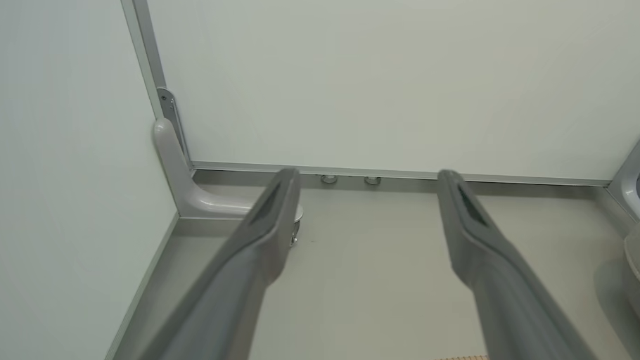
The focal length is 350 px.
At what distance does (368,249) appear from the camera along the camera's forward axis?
655 millimetres

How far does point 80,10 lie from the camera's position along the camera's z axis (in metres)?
0.338

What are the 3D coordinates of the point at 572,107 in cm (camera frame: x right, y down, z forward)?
(48.6, -13.8, 59.5)

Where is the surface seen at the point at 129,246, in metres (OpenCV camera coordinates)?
(-0.240, 0.084, 0.466)

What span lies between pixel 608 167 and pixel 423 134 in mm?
446

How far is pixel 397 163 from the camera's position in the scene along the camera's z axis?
2.279 feet

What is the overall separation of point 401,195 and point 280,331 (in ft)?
1.274

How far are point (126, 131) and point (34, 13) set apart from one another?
17.1 centimetres

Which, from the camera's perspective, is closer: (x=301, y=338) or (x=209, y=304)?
(x=209, y=304)

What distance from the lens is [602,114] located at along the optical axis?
23.69 inches

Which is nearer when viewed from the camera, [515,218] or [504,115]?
[504,115]

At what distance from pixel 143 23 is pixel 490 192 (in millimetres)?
766

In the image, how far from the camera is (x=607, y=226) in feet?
2.301

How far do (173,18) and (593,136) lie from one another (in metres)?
0.802

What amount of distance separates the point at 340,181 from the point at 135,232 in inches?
17.30

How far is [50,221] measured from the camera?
33.2 centimetres

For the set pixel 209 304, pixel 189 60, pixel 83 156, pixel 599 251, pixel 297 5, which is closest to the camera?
pixel 209 304

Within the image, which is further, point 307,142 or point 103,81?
point 307,142

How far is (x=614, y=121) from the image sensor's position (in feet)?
1.997

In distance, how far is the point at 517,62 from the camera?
1.782 ft

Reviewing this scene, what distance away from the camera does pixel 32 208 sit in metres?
0.309

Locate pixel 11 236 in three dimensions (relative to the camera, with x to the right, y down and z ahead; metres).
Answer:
(-0.242, 0.045, 0.290)

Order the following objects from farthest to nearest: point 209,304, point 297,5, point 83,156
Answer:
1. point 297,5
2. point 83,156
3. point 209,304
